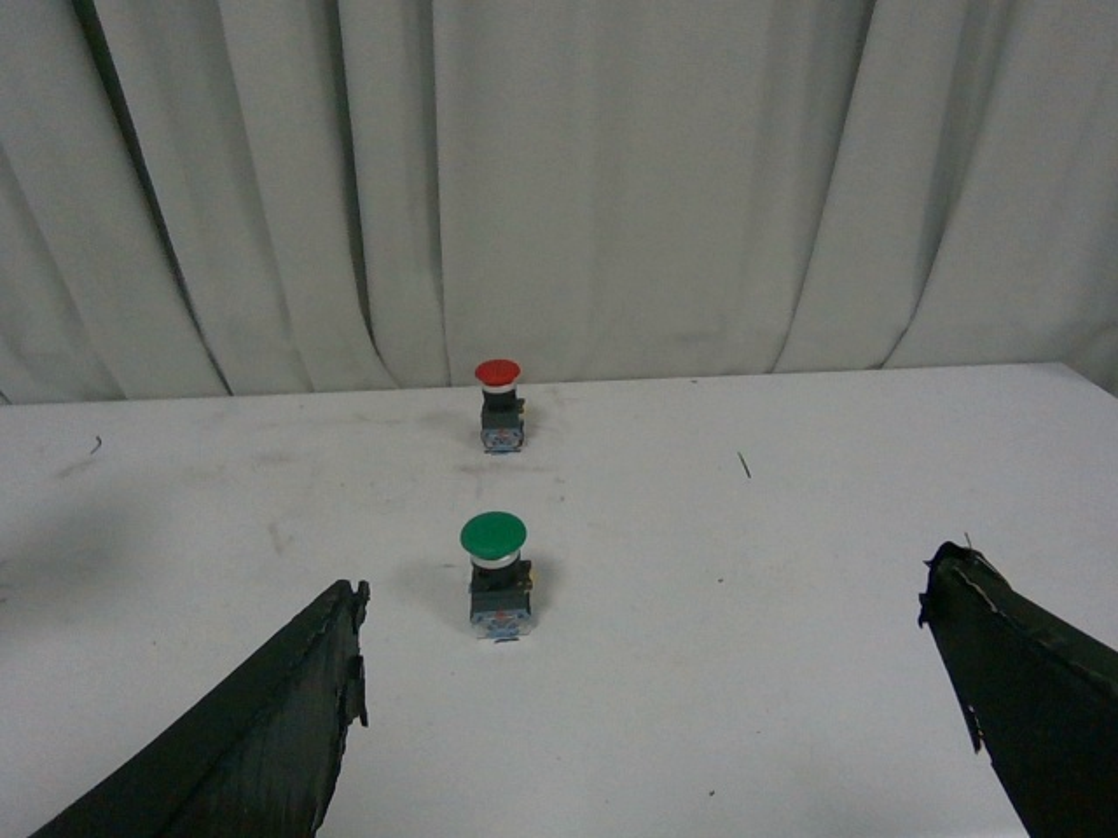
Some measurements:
Query: Compare the depth of the red-capped button @ (495, 374) and the green-capped button @ (495, 536). Which is farther?
(1) the green-capped button
(2) the red-capped button
Result: (2) the red-capped button
Query: 2 in: is the green-capped button @ (495, 536) wider than that?
(1) No
(2) Yes
Result: (1) No
Query: Not the pixel distance, the real one: how far is the green-capped button @ (495, 536) from the red-capped button @ (495, 374)?
(1) 8.4 in
(2) 12.9 in
Result: (1) 8.4 in
